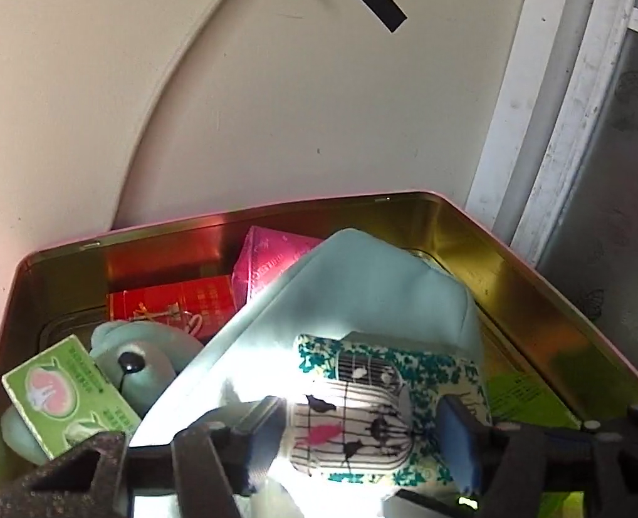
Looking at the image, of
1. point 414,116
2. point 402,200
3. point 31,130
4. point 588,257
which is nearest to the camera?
point 31,130

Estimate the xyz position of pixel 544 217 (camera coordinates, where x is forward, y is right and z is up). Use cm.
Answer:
(48.3, 25.4, 5.2)

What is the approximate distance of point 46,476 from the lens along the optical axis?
0.240 ft

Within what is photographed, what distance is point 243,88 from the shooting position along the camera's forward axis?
305mm

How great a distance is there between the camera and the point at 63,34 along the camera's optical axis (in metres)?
0.215

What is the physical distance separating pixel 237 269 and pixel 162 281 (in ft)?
0.188

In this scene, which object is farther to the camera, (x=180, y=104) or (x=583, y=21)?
(x=583, y=21)

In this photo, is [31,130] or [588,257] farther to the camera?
[588,257]

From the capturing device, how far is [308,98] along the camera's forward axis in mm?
340

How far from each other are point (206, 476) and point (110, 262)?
25.0cm

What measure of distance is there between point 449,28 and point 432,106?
79 mm

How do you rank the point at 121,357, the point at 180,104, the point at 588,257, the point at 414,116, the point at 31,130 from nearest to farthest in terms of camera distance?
the point at 121,357
the point at 31,130
the point at 180,104
the point at 414,116
the point at 588,257

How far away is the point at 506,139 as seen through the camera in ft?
1.484

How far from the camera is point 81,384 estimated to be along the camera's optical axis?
16.9 centimetres

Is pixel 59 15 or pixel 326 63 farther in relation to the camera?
pixel 326 63

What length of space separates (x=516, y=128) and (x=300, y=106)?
239mm

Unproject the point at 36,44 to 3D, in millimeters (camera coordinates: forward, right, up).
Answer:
(209, -163, 125)

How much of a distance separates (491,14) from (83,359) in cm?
43.2

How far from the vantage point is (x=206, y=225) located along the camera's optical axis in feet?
1.013

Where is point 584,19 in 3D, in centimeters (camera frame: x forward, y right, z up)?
(36.3, 25.5, 24.7)

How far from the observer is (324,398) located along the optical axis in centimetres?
15.6

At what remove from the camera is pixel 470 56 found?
15.73 inches

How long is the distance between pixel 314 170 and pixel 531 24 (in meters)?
0.262
